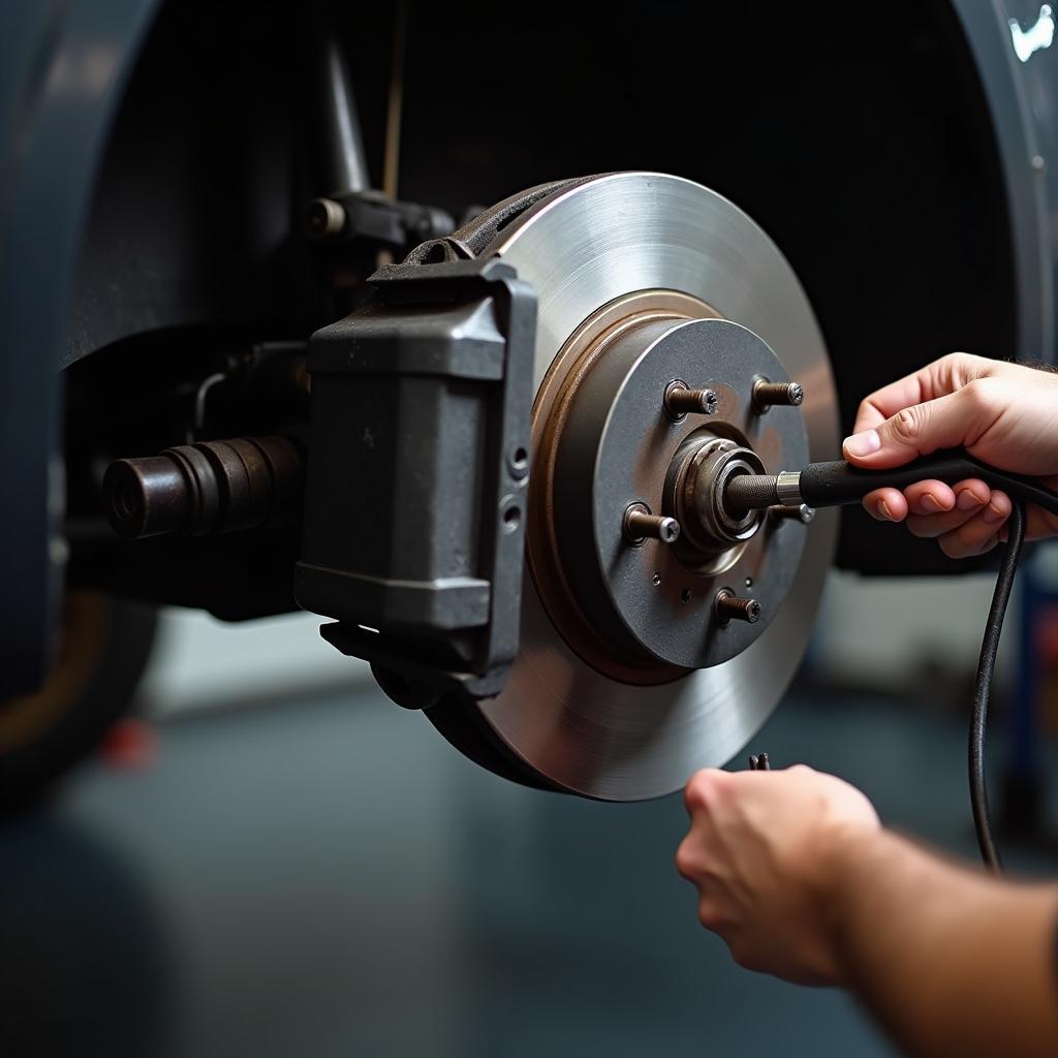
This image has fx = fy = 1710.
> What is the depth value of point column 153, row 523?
857 millimeters
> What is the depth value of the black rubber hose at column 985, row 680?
859 millimeters
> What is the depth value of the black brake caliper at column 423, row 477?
754 millimeters
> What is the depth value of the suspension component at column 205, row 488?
864 millimeters
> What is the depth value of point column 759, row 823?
768 millimeters
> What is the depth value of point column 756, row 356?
893 millimeters
